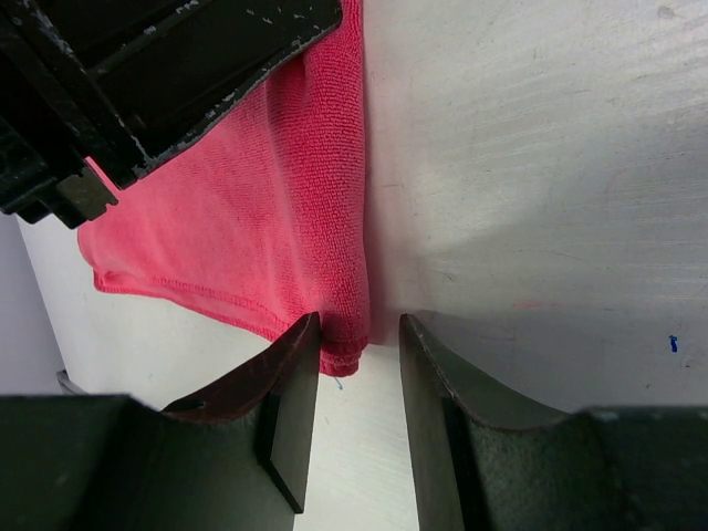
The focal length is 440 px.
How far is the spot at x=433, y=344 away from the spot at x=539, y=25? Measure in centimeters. Just about 8.3 centimeters.
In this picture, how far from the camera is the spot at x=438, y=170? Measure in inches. I'd say 5.2 inches.
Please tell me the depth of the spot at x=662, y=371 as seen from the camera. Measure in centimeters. Close to 10.5 centimeters.
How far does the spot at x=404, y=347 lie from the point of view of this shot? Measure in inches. 5.4 inches.
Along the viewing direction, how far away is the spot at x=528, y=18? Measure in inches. The camera is 4.1 inches from the spot at x=528, y=18.
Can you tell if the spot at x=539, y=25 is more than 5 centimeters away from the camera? yes
